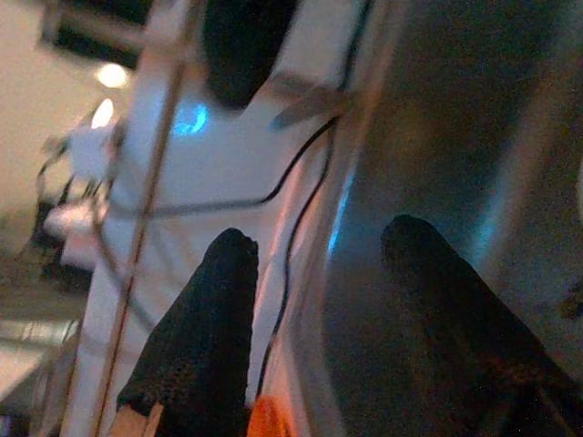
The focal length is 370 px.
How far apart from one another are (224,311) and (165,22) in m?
0.399

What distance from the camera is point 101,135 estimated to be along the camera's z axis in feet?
1.294

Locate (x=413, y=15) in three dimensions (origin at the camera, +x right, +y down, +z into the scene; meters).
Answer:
(0.111, -0.193, 0.344)

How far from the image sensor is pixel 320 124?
0.431 metres

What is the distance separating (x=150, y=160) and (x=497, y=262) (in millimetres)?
391

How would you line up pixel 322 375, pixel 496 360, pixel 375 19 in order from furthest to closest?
pixel 375 19 → pixel 322 375 → pixel 496 360

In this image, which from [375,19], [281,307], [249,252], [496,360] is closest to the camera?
[496,360]

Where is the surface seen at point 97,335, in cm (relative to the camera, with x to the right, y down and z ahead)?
(-24.2, 14.1, 45.1)

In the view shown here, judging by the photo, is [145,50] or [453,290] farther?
[145,50]

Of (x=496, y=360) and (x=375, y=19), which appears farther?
(x=375, y=19)

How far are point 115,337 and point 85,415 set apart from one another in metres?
0.114

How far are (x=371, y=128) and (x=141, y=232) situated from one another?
29.3 centimetres

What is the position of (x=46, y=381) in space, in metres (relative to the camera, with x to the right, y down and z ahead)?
(-0.284, 0.184, 0.420)

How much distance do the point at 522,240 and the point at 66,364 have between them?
0.519 meters

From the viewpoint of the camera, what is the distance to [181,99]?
1.420 feet

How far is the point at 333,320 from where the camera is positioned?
0.347 m

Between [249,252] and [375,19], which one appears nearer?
[249,252]

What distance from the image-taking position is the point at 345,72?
0.434 m

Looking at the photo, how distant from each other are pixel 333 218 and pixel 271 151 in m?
0.125

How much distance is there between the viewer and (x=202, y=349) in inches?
2.45

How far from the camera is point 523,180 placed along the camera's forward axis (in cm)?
35.1

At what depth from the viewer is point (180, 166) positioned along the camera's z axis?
44.4 centimetres

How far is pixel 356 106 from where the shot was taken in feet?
1.227
